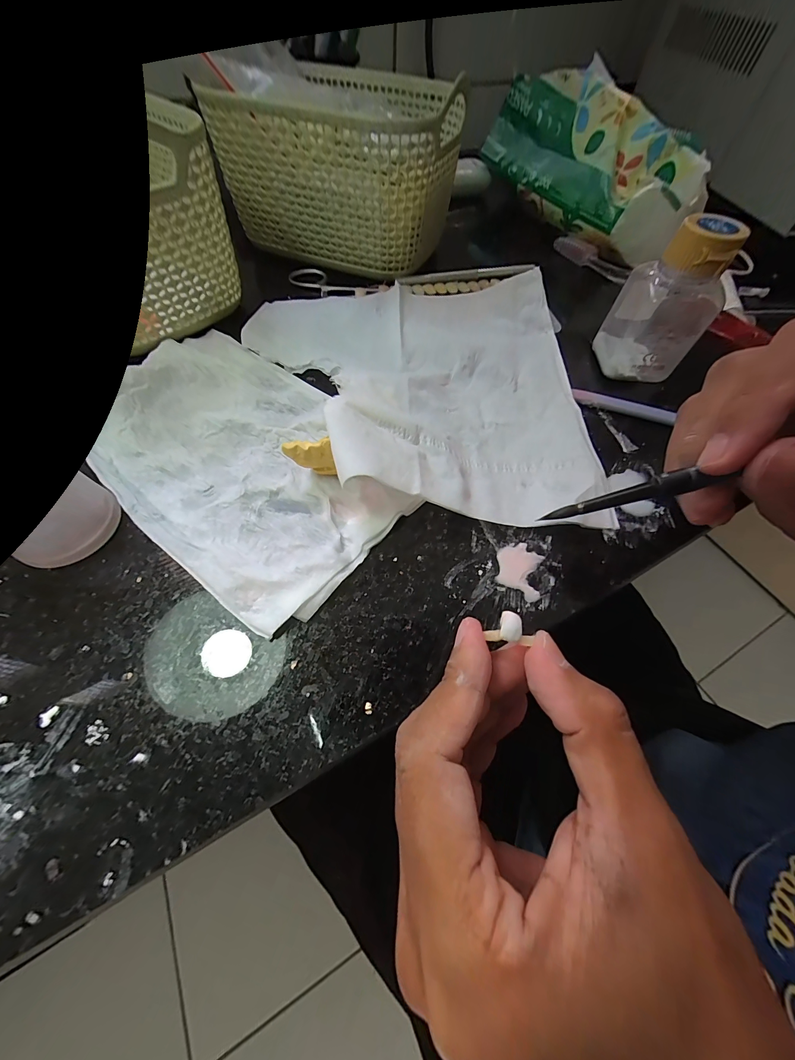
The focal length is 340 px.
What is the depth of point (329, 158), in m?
0.215
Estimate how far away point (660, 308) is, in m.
0.171
